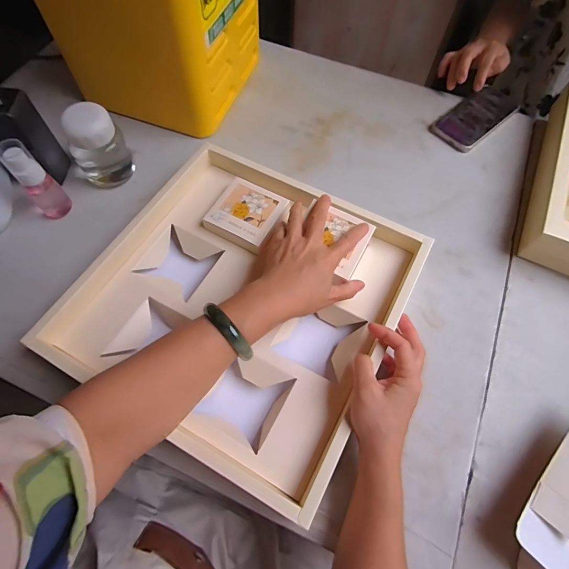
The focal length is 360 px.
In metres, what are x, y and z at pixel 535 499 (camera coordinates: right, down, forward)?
(0.237, 0.203, 0.336)

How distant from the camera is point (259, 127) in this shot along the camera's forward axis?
0.624 m

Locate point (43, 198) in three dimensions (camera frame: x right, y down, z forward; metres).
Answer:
(-0.349, -0.125, 0.516)

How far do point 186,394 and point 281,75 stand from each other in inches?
24.09

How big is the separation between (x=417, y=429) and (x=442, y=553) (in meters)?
0.114

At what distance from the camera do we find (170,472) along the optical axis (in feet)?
1.700

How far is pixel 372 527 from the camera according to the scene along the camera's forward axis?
313mm

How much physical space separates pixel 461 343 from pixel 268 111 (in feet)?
1.636

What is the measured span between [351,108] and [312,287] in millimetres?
423

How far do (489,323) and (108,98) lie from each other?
656 millimetres

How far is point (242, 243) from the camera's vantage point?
0.460 m

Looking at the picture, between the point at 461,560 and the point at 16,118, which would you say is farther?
the point at 16,118

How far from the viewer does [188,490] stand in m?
0.502

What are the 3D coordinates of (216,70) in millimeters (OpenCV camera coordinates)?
(-105, -326, 545)

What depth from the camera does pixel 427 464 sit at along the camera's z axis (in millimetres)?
391

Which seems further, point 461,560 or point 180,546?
point 180,546

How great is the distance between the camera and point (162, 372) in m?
0.305

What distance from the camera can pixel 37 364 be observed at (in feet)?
1.436

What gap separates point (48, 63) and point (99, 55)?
0.255 meters

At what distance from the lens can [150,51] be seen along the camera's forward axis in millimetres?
511

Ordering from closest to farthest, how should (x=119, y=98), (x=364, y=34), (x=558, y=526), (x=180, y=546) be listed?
(x=558, y=526) < (x=180, y=546) < (x=119, y=98) < (x=364, y=34)

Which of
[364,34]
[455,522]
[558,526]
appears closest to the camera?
[558,526]

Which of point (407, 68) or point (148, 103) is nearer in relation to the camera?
point (148, 103)
